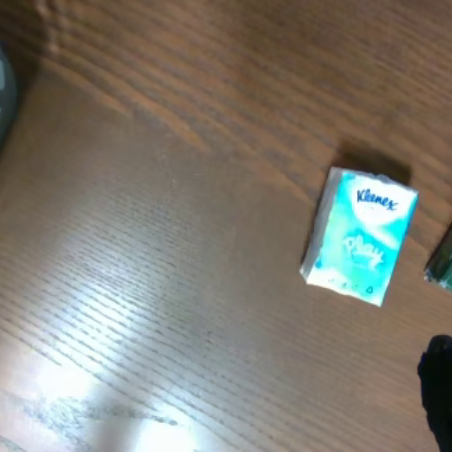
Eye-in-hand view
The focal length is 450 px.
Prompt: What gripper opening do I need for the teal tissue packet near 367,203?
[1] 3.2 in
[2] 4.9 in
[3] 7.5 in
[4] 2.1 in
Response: [4]

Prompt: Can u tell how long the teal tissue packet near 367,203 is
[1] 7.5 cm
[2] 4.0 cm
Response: [1]

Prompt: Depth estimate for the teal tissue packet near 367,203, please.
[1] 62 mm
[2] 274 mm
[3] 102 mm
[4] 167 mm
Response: [2]

